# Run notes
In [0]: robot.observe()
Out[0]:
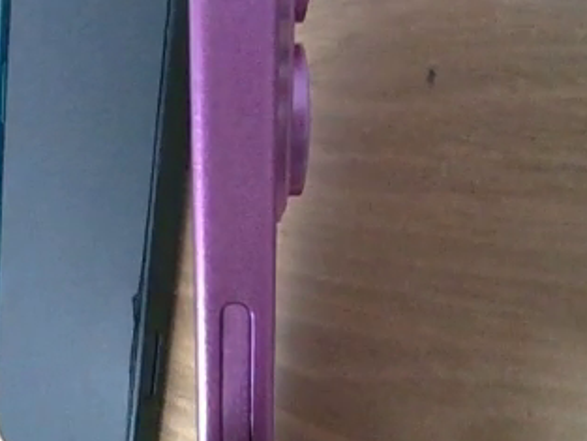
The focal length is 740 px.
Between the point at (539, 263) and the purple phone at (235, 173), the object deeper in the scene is the point at (539, 263).
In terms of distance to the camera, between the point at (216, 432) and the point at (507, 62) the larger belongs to the point at (507, 62).
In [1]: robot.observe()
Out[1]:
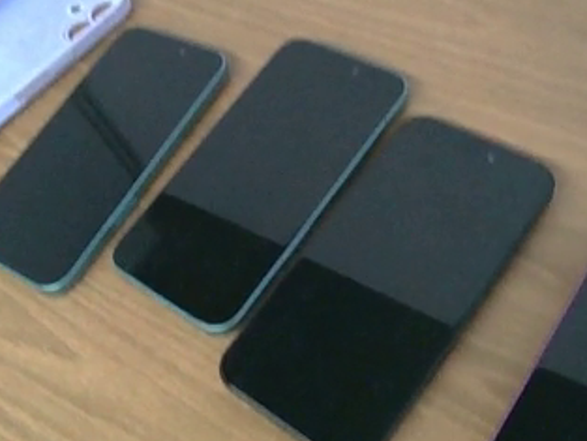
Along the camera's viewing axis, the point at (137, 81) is 368 mm out.
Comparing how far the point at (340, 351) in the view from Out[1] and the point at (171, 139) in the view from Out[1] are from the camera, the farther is the point at (171, 139) in the view from Out[1].
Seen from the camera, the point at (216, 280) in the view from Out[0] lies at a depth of 68 mm.
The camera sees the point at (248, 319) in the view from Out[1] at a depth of 297 mm.
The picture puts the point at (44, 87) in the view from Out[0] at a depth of 186 mm.
